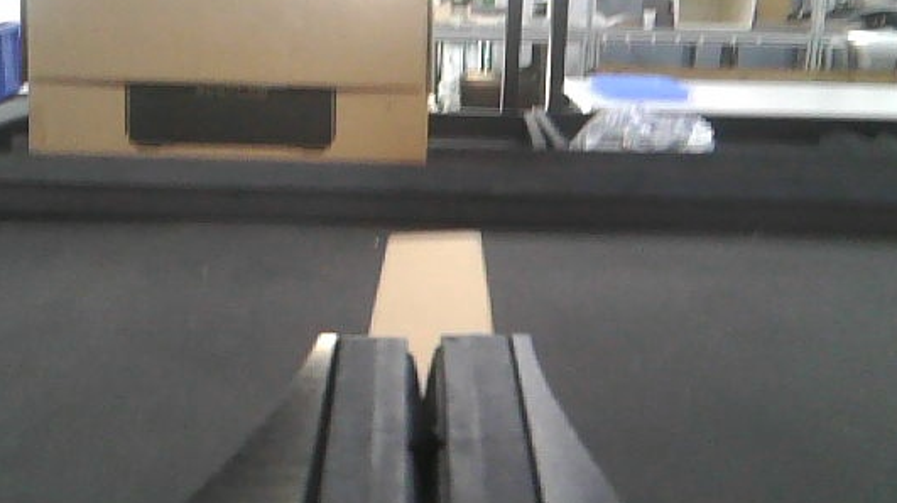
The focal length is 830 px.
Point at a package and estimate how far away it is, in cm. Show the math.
Position in the image: (200, 66)
Endpoints: (29, 62), (426, 70)
Apparent size = √((426 − 29)² + (70 − 62)²) = 397 px
True size ≈ 46.7 cm
Depth = focal length × true size / apparent size = 830 × 46.7 / 397 = 97.6 cm
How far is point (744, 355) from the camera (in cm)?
67.7
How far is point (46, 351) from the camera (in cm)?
66.2
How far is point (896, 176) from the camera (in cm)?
99.3
